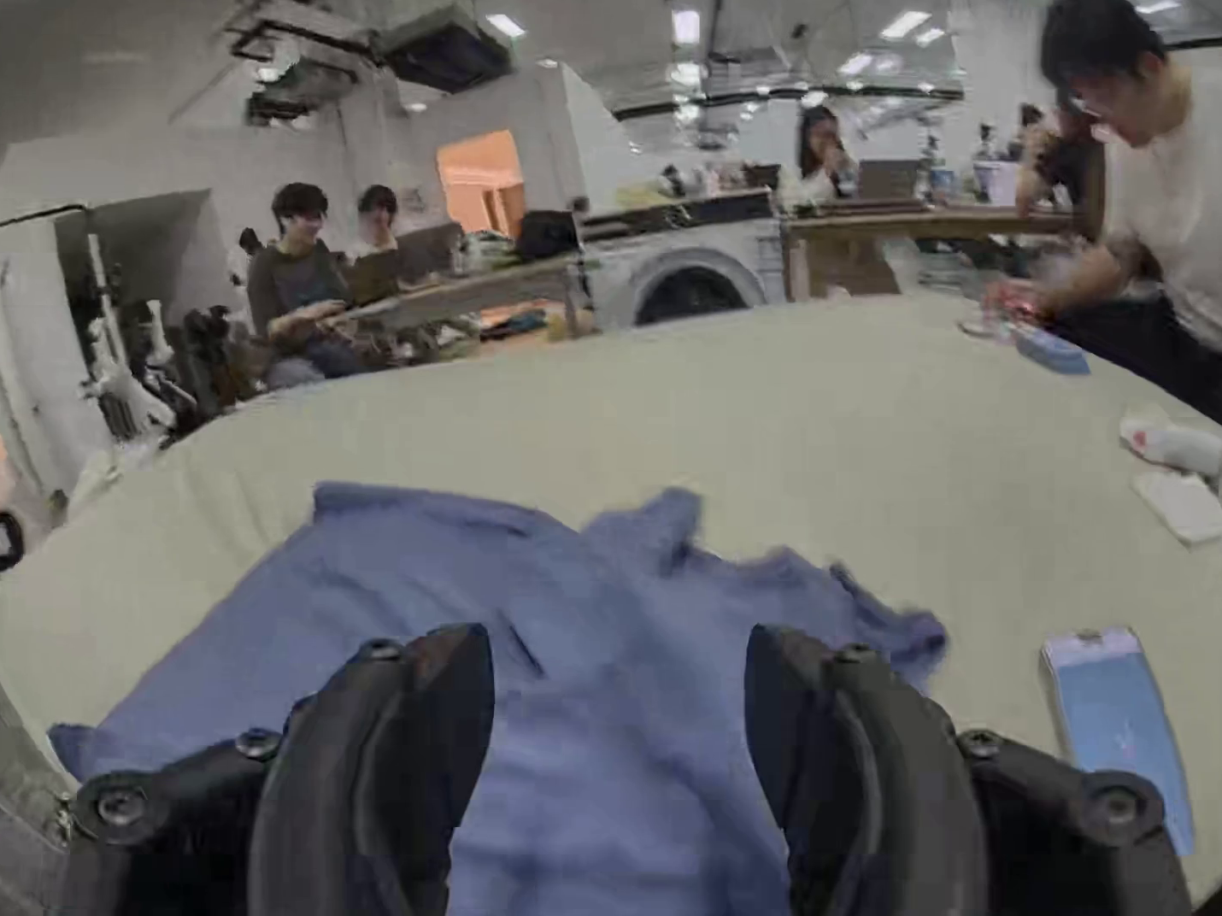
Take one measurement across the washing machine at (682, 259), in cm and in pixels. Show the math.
Actual span ≈ 60.8 cm
Opposite edges: (582, 276), (781, 243)
Apparent span = √((781 − 582)² + (276 − 243)²) = 202 px
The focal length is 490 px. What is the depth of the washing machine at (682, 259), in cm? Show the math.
Distance from the camera = focal length × actual span ÷ apparent span = 490 × 60.8 ÷ 202 = 147.5 cm
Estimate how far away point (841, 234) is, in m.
1.257
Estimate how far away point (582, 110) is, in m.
5.825
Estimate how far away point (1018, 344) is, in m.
0.599
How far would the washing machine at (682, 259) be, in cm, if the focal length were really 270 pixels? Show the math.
Distance from the camera = focal length × actual span ÷ apparent span = 270 × 60.8 ÷ 202 = 81.3 cm
